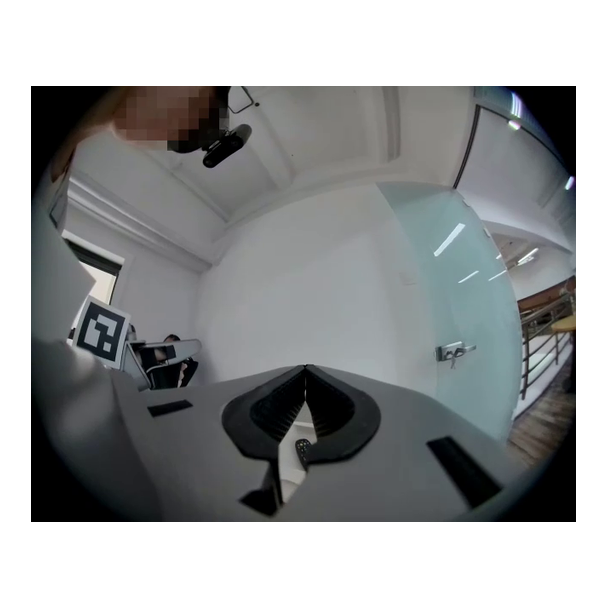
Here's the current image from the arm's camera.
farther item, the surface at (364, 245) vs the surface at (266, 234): the surface at (266, 234)
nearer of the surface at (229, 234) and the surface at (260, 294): the surface at (260, 294)
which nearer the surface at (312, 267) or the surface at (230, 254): the surface at (312, 267)
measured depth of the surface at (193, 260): 1245 millimeters
